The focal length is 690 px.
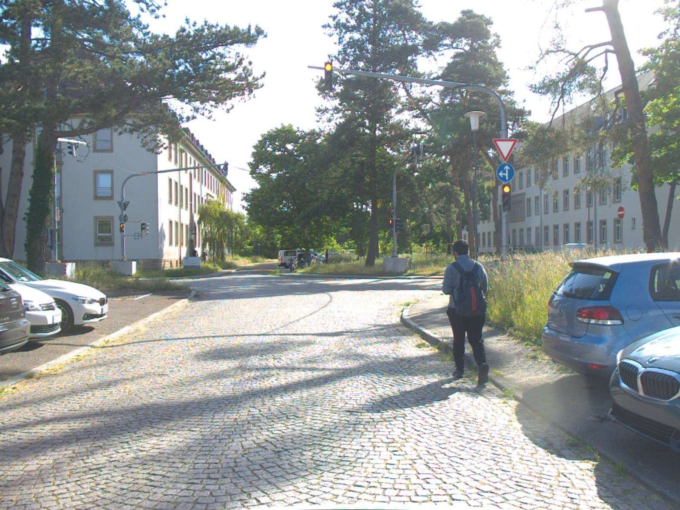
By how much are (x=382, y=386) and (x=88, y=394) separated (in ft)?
11.1

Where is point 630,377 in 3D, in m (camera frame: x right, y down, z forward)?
(2.31, 0.93, 5.43)

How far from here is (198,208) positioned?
73199 mm

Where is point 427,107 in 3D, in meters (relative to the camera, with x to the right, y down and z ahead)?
(5.85, -9.39, 45.60)

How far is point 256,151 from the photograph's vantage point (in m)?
63.6

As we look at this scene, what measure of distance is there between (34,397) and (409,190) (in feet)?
131

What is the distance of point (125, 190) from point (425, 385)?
49.6 m

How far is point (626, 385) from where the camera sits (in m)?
5.36

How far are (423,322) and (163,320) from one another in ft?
22.9

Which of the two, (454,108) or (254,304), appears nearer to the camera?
(254,304)

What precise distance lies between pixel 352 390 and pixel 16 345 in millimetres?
4512

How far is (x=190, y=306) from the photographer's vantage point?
860 inches

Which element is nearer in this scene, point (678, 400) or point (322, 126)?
point (678, 400)

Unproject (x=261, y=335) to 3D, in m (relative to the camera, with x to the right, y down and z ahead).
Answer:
(-1.50, 1.46, 13.20)

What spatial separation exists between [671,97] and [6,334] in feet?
105

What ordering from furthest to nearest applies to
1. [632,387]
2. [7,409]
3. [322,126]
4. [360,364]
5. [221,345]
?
[322,126] > [221,345] > [360,364] > [7,409] > [632,387]

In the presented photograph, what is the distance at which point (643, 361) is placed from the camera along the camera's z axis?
530 cm

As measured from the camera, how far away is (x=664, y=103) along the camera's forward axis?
3510 cm

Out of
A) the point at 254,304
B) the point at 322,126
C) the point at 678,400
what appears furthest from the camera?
the point at 322,126

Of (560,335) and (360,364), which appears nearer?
(560,335)

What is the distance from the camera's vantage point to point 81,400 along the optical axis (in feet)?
25.0

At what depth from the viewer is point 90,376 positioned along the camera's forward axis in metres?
9.31

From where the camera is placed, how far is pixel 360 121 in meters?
48.1
